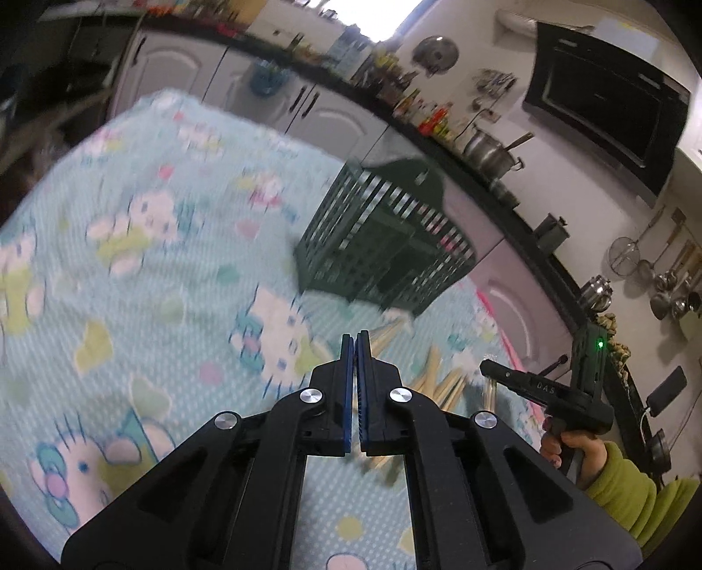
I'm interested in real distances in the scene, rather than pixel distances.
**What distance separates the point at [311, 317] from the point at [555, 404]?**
25.8cm

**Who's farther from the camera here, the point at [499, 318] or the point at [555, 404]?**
The point at [499, 318]

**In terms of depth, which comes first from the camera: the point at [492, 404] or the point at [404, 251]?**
The point at [404, 251]

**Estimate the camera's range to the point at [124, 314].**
13.9cm

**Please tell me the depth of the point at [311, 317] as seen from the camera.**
24.9cm

